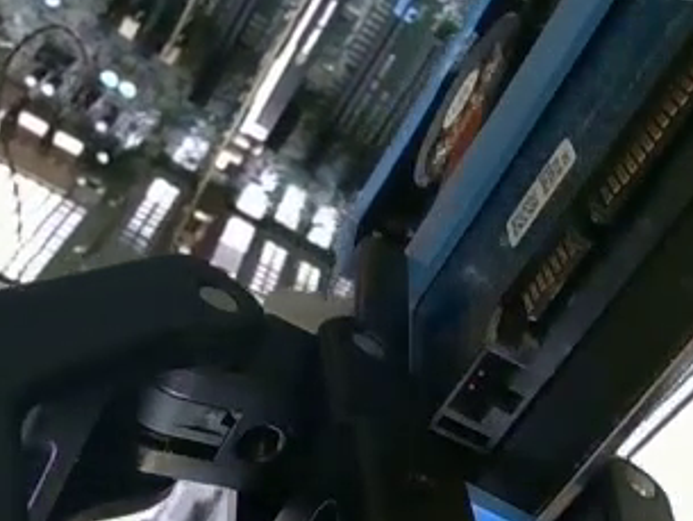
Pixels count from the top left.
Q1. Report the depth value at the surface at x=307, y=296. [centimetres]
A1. About 12.4 cm from the camera.

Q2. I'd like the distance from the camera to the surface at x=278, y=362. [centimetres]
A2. That's 10.7 cm.

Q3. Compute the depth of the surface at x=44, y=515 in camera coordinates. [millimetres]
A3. Approximately 91 mm.

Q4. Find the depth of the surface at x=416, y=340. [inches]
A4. 4.8 in or so.

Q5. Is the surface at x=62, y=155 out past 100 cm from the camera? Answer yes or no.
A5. no

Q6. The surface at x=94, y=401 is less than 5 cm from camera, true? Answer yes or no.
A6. no

